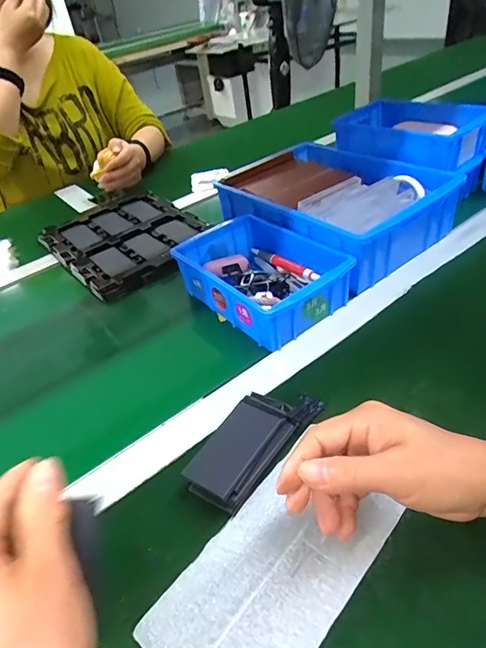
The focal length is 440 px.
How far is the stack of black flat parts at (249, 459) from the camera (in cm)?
37.9
